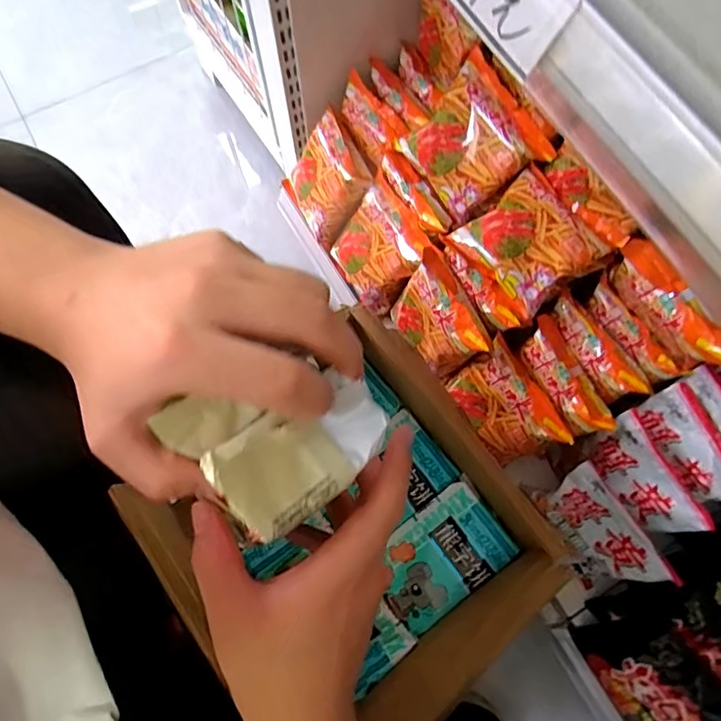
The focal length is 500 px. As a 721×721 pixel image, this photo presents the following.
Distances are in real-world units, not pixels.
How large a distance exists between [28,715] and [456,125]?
1.996ft

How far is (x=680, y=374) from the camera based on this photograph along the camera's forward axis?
539 mm

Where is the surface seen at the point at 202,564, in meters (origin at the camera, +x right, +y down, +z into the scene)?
(-0.078, 0.102, 0.250)

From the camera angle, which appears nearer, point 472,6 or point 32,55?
point 472,6

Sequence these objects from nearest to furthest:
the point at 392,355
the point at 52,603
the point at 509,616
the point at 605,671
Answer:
1. the point at 52,603
2. the point at 509,616
3. the point at 392,355
4. the point at 605,671

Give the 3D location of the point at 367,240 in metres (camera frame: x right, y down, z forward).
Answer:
(0.009, -0.154, 0.645)

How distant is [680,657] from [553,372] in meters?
0.30

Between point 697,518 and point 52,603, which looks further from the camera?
point 697,518

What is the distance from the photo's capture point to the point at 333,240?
69.8 cm

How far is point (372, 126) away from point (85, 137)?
62.1cm

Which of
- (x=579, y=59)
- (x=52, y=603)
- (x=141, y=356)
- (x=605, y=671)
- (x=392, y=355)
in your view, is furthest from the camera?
(x=605, y=671)

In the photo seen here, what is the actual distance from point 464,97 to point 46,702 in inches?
24.32

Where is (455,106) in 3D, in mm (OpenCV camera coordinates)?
(104, -280, 554)

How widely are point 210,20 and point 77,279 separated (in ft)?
2.46

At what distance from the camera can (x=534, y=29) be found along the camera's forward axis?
0.22 metres

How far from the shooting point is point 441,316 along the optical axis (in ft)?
1.85

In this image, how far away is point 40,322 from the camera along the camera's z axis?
22.9 cm

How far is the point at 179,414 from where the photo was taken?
21.5 cm

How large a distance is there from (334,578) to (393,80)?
2.079ft

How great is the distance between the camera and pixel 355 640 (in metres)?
0.25

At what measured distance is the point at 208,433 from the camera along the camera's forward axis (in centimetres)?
22.8

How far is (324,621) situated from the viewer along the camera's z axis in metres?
0.24

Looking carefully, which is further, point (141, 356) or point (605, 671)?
point (605, 671)
